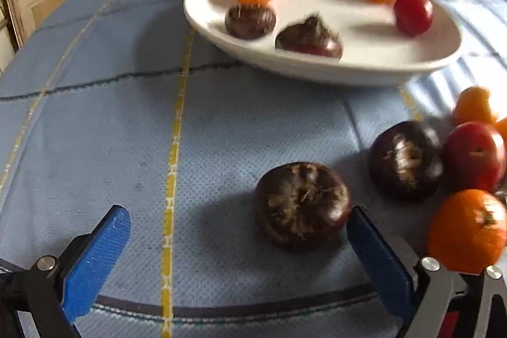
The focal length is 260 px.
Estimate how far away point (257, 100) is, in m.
0.170
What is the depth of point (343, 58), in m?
0.181
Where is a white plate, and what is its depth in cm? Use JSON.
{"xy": [327, 71], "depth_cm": 13.3}
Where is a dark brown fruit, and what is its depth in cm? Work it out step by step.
Position in the image: (303, 203)
Endpoints: (259, 227), (343, 181)
Size in pixels = √((343 - 259)² + (227 - 181)²) = 96 px
True size ≈ 4.0 cm
Depth = focal length · true size / size in pixels = 260 · 4.0 / 96 = 10.8 cm
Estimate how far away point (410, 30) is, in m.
0.183
